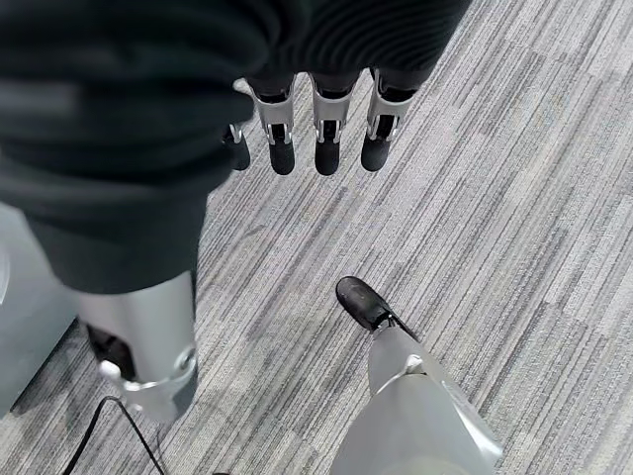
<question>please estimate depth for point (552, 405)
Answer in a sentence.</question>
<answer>From where the picture was taken, point (552, 405) is about 53.4 cm away.</answer>
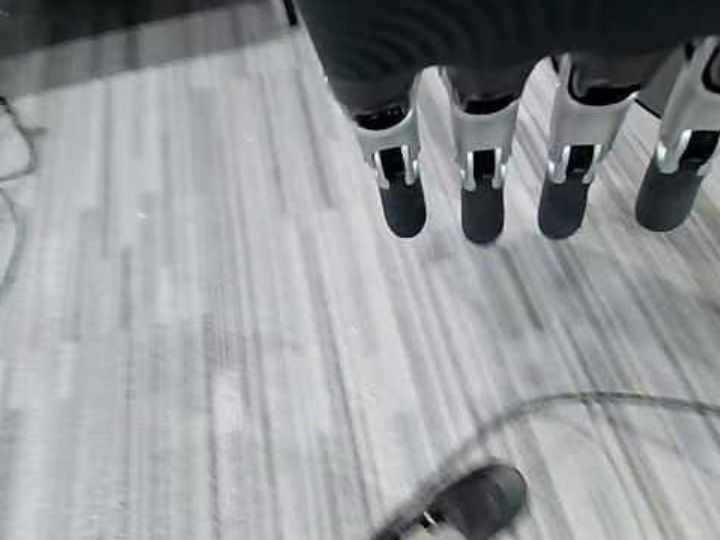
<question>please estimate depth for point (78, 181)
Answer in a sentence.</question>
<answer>From where the picture was taken, point (78, 181) is about 85.6 cm away.</answer>
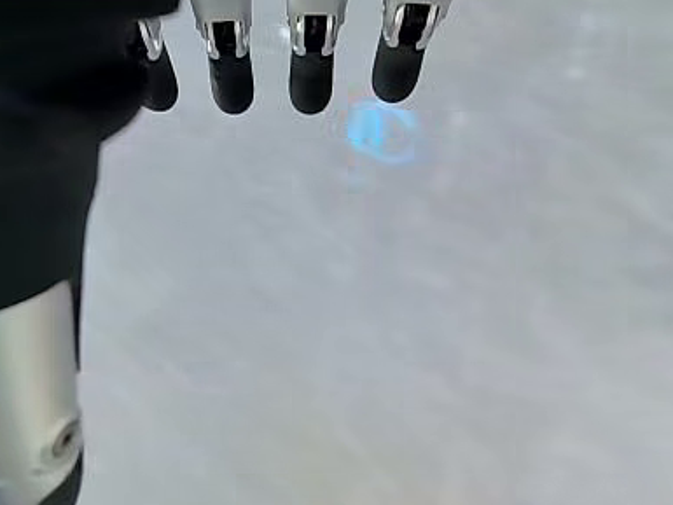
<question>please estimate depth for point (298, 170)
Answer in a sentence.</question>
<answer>From where the picture was taken, point (298, 170) is about 37.8 cm away.</answer>
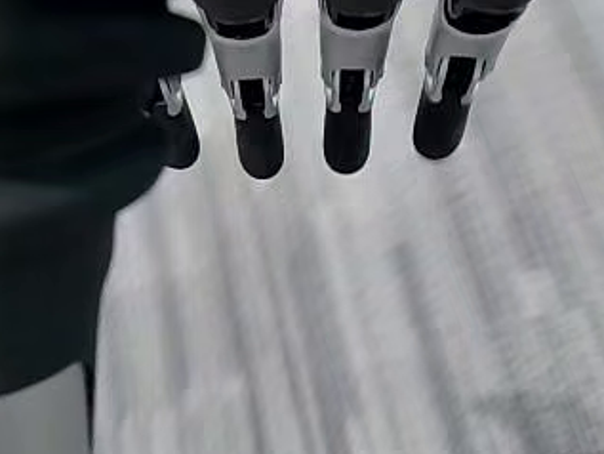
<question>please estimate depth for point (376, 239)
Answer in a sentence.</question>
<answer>From where the picture was taken, point (376, 239) is about 65.2 cm away.</answer>
